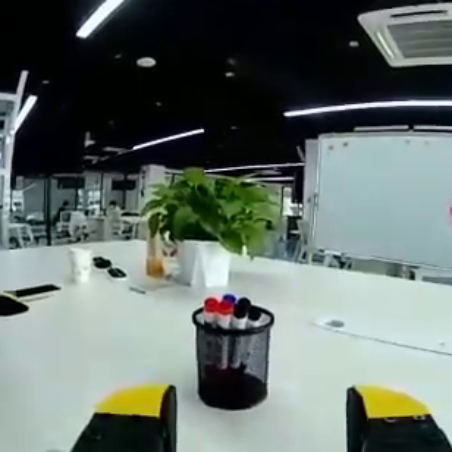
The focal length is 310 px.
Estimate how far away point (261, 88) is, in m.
3.559
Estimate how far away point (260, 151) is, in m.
5.032
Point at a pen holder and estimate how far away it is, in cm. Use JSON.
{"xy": [232, 357], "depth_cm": 29.8}
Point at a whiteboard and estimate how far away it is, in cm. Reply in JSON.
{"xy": [389, 188], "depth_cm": 127.0}
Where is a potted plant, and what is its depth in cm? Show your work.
Location: (216, 217)
Endpoints: (183, 172), (237, 252)
Span in the image = √((237 − 183)² + (252 − 172)²) = 97 px
True span ≈ 25.3 cm
Depth = focal length × true span / span in the image = 310 × 25.3 / 97 = 80.9 cm
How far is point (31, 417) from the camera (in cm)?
23.0
